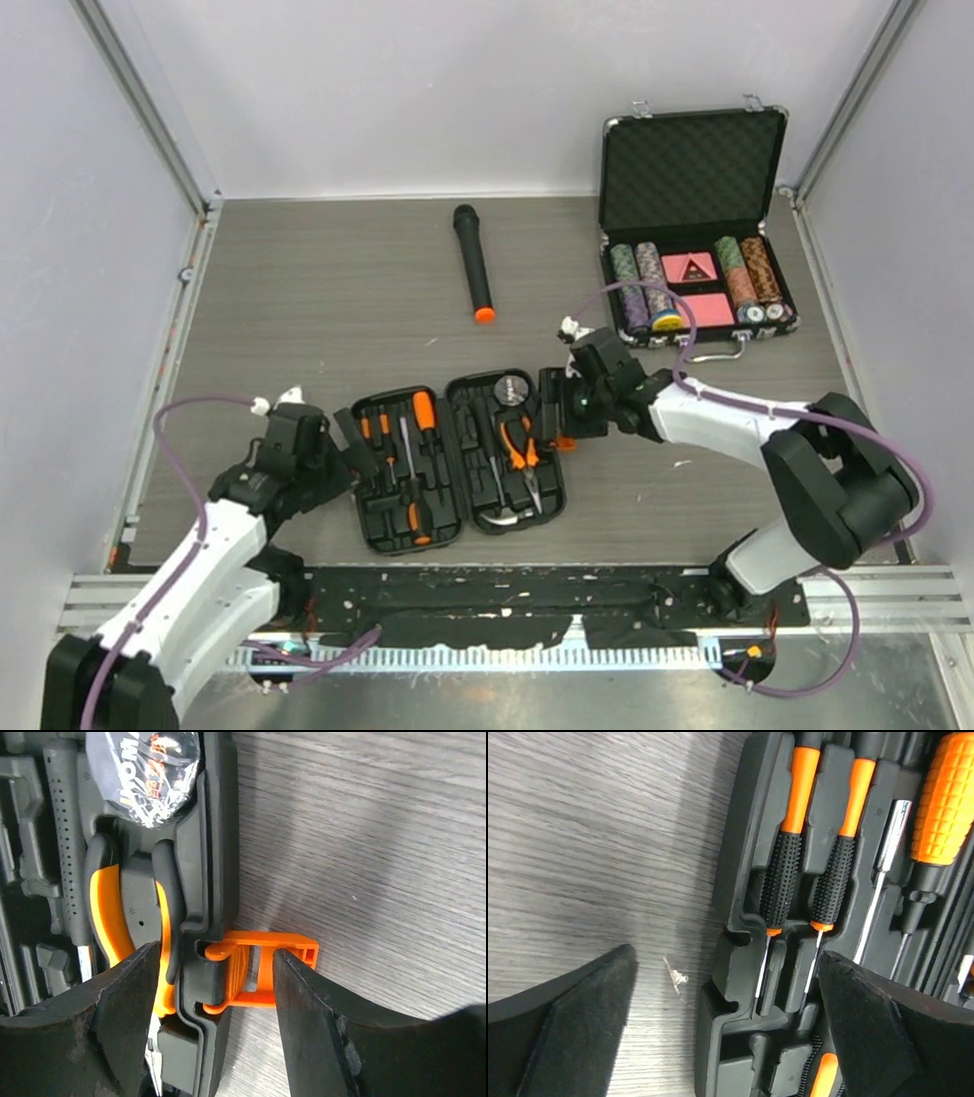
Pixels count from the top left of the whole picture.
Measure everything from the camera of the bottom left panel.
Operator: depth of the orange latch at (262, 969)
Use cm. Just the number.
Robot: 16.2
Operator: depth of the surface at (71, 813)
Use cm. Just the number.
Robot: 15.2
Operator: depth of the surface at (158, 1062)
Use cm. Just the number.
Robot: 18.1
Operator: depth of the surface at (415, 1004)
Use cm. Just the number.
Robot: 14.5
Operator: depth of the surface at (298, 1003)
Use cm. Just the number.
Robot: 10.1
